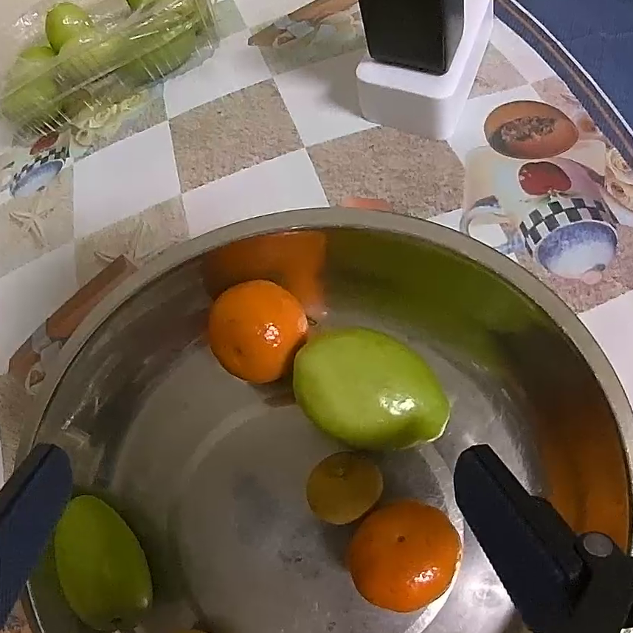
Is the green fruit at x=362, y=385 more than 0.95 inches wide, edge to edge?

yes

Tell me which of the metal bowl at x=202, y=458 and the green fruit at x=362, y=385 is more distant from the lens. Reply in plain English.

Probably the metal bowl.

